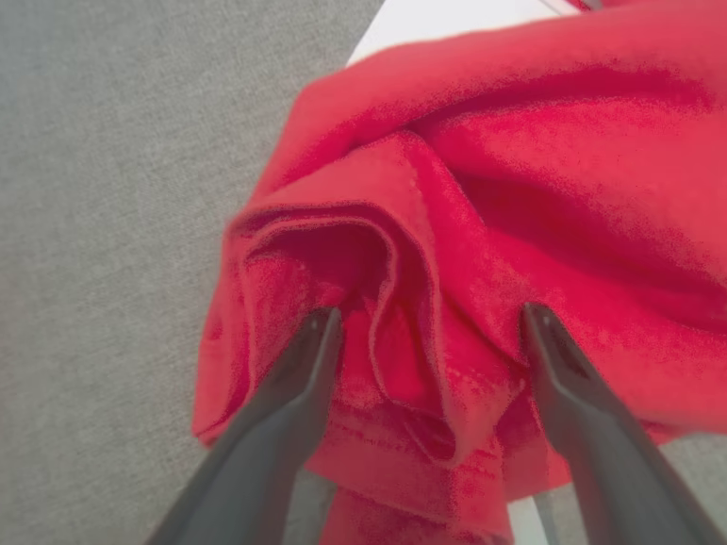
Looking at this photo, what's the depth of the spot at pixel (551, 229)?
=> Around 10.5 cm.
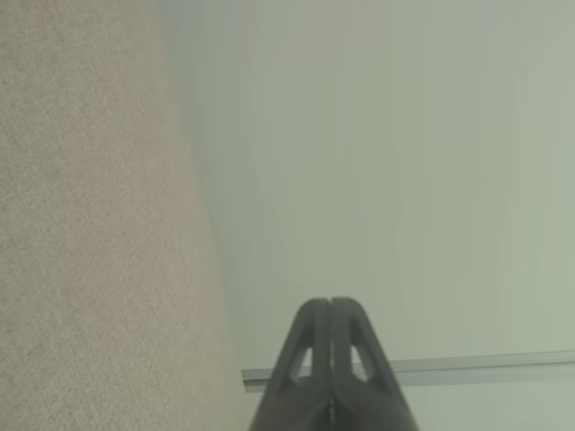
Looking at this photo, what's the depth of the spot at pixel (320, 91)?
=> Around 59.7 cm.
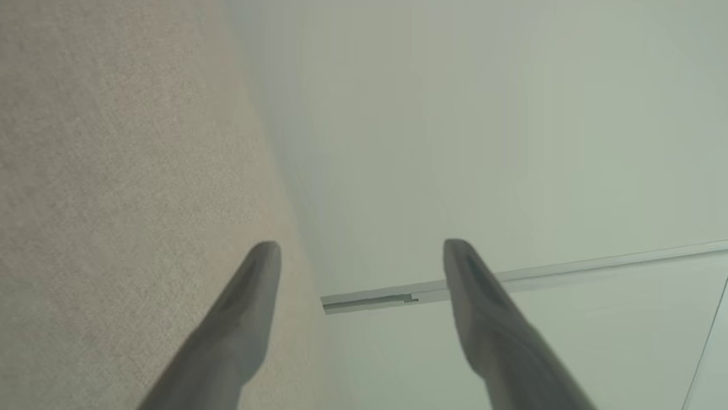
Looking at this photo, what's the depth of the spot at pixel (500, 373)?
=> Around 6.9 cm.
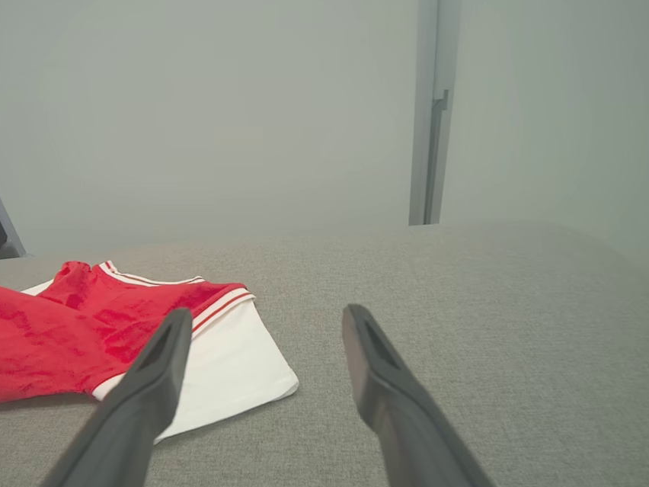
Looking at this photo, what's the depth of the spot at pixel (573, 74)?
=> Around 75.2 cm.
